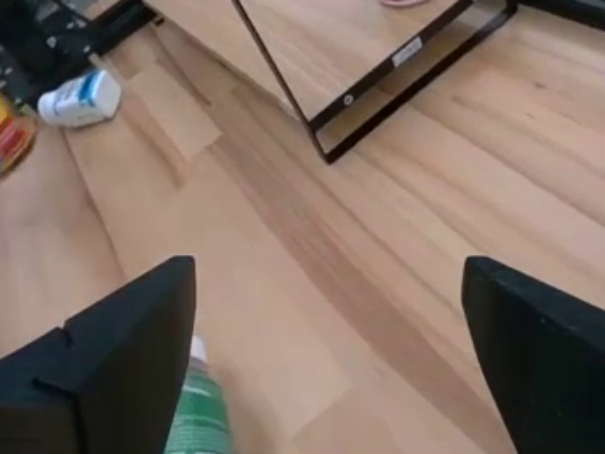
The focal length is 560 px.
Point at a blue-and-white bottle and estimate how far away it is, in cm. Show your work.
Pixel: (83, 98)
Edges: (70, 81), (91, 124)
Apparent size = √((91 - 70)² + (124 - 81)²) = 48 px
Real size ≈ 5.3 cm
Depth = focal length × real size / apparent size = 560 × 5.3 / 48 = 61.8 cm
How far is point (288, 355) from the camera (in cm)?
33.9
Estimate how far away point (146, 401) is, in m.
0.079
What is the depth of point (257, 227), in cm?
41.7
